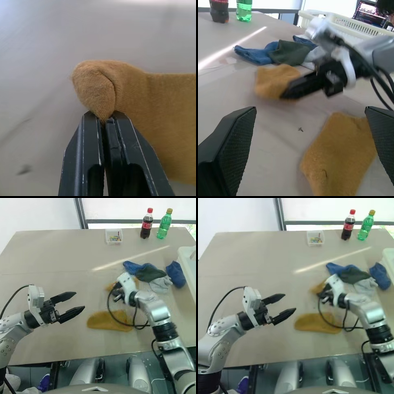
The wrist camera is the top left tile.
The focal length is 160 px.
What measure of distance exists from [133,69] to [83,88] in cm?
4.0

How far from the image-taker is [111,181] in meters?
0.061

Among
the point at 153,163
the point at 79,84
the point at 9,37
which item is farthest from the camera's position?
the point at 9,37

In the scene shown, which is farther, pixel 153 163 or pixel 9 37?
pixel 9 37

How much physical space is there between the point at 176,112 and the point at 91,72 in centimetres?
6.0

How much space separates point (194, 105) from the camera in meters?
0.107

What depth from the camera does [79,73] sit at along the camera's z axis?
0.312ft

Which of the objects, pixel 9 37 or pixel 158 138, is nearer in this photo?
pixel 158 138

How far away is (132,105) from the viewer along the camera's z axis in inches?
4.02

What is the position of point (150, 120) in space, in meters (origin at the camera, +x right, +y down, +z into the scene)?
(0.033, 0.014, 0.103)

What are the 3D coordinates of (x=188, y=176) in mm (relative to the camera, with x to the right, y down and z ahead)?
(50, 43, 92)

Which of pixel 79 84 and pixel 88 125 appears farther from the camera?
pixel 79 84

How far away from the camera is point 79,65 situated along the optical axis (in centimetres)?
10.0

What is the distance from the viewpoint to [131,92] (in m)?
0.104

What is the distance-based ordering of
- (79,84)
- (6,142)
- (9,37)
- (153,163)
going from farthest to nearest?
(9,37), (6,142), (79,84), (153,163)

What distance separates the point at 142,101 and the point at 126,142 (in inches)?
1.90

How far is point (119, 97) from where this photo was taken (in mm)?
95

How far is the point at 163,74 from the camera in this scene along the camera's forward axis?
11.5 centimetres

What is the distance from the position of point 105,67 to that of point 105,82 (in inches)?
0.45

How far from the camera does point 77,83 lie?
3.69 inches

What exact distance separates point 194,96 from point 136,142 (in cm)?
6.7

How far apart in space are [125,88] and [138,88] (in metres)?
0.011

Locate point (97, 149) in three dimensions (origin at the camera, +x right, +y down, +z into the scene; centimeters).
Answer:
(0.0, 1.9, 6.0)
